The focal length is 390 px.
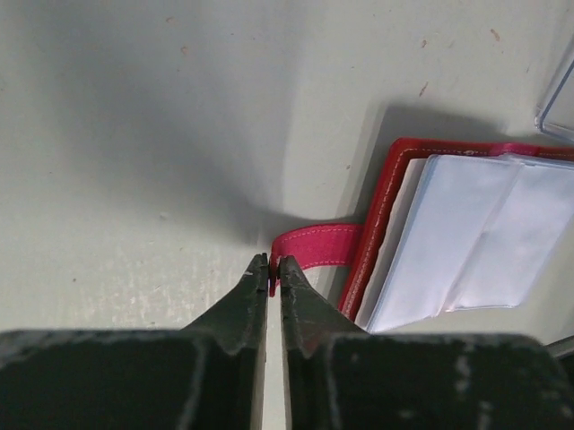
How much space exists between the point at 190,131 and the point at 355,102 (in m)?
0.06

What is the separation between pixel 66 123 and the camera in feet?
0.34

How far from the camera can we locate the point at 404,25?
136 millimetres

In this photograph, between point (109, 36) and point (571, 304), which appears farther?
point (571, 304)

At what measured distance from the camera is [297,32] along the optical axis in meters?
0.12

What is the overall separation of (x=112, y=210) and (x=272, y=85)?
0.07 m

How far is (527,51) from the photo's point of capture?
0.17m

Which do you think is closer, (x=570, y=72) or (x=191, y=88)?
(x=191, y=88)

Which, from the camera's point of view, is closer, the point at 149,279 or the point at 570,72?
the point at 149,279

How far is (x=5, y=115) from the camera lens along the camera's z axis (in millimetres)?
98

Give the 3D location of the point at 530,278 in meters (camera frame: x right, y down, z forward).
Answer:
(0.151, 0.039, 0.240)

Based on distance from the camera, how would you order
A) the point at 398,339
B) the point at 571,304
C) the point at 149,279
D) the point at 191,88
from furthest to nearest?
the point at 571,304, the point at 149,279, the point at 191,88, the point at 398,339

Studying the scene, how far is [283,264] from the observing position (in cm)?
13.2

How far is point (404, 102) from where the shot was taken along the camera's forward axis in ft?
0.50

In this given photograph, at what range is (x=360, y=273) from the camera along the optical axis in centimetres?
18.1

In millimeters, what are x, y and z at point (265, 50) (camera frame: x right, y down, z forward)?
(-7, -51, 119)

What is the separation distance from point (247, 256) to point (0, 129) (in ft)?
0.30

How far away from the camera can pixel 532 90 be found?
180mm

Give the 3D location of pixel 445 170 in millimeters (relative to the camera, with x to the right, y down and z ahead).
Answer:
(67, -19, 164)

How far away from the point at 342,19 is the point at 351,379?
12.1 cm

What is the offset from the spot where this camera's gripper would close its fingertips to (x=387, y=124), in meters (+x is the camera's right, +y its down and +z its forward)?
(0.044, -0.055, 0.004)

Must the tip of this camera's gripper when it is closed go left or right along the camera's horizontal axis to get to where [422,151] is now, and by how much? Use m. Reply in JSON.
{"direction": "right", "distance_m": 0.061}

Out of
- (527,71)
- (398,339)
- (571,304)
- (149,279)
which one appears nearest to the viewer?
(398,339)

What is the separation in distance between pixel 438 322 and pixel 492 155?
12.0cm

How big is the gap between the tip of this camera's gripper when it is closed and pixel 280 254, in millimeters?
12

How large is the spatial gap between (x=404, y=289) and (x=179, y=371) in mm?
174

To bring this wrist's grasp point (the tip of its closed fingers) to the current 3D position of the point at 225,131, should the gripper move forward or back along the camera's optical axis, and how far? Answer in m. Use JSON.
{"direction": "back", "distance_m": 0.023}
